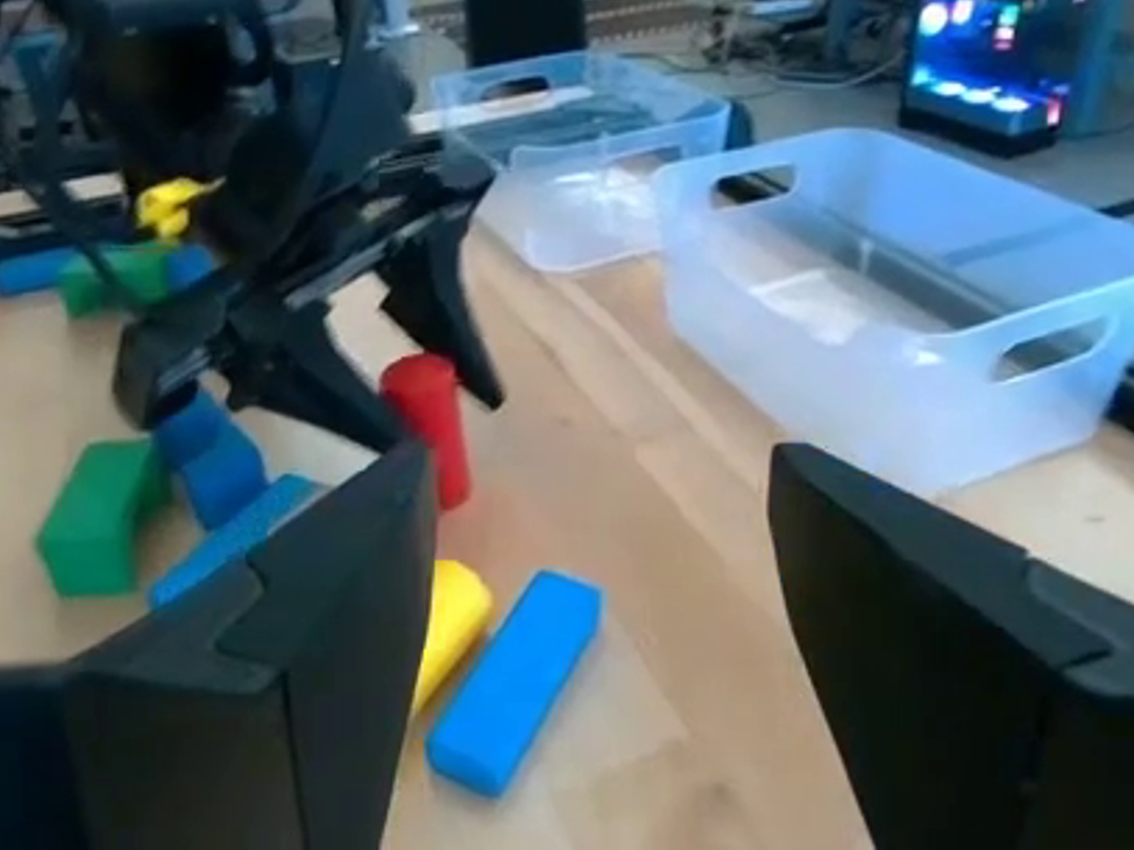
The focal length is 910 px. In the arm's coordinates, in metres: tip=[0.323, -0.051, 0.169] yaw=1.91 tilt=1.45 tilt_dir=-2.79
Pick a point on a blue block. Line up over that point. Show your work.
Blue block: pixel (502, 700)
Where the gripper would land: below the image
Error right in the image ≈ -0.028 m
Error up in the image ≈ 0.105 m
Image right, in the arm's axes = (cos(yaw), sin(yaw)) = (cos(1.91), sin(1.91)) = (-0.333, 0.943)
Image up, in the arm's axes = (-sin(yaw), cos(yaw)) = (-0.943, -0.333)
Move = error right × image right + error up × image up = -0.028 × (-0.333, 0.943) + 0.105 × (-0.943, -0.333) = (-0.090, -0.061) m
New position = tip + move = (0.323, -0.051) + (-0.090, -0.061) = (0.233, -0.112) m
Distance to move = √((-0.090)² + (-0.061)²) = 0.109 m
Already lined up (within 0.02 m)? 0.109 ≥ 0.02, so no
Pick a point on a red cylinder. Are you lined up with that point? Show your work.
Red cylinder: pixel (416, 377)
Where the gripper would land: below the image
Error right in the image ≈ -0.058 m
Error up in the image ≈ 0.212 m
Image right, in the arm's axes = (cos(yaw), sin(yaw)) = (cos(1.91), sin(1.91)) = (-0.333, 0.943)
Image up, in the arm's axes = (-sin(yaw), cos(yaw)) = (-0.943, -0.333)
Move = error right × image right + error up × image up = -0.058 × (-0.333, 0.943) + 0.212 × (-0.943, -0.333) = (-0.181, -0.125) m
New position = tip + move = (0.323, -0.051) + (-0.181, -0.125) = (0.142, -0.176) m
Distance to move = √((-0.181)² + (-0.125)²) = 0.220 m
Lined up (within 0.02 m)? 0.220 ≥ 0.02, so no
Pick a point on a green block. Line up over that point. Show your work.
Green block: pixel (118, 489)
Where the gripper would land: below the image
Error right in the image ≈ -0.179 m
Error up in the image ≈ 0.200 m
Image right, in the arm's axes = (cos(yaw), sin(yaw)) = (cos(1.91), sin(1.91)) = (-0.333, 0.943)
Image up, in the arm's axes = (-sin(yaw), cos(yaw)) = (-0.943, -0.333)
Move = error right × image right + error up × image up = -0.179 × (-0.333, 0.943) + 0.200 × (-0.943, -0.333) = (-0.129, -0.235) m
New position = tip + move = (0.323, -0.051) + (-0.129, -0.235) = (0.194, -0.286) m
Distance to move = √((-0.129)² + (-0.235)²) = 0.268 m
Already lined up (within 0.02 m)? 0.268 ≥ 0.02, so no
